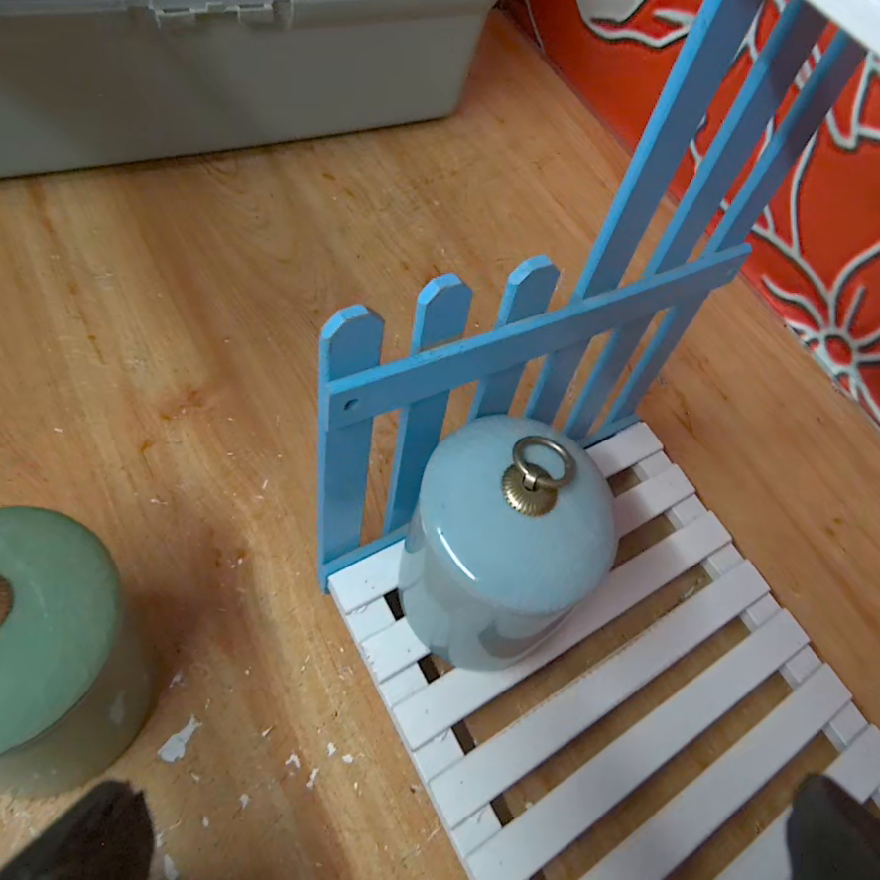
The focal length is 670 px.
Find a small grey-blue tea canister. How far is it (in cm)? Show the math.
Location: (508, 548)
Edge pixels: (427, 462), (565, 613)
Size in the image = √((565 − 427)² + (613 − 462)²) = 205 px
True size ≈ 7.4 cm
Distance = focal length × true size ÷ size in the image = 670 × 7.4 ÷ 205 = 24.2 cm
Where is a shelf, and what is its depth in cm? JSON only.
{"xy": [613, 762], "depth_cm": 30.7}
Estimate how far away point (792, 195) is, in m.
0.529
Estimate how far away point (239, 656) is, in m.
0.312
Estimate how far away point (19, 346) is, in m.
0.373
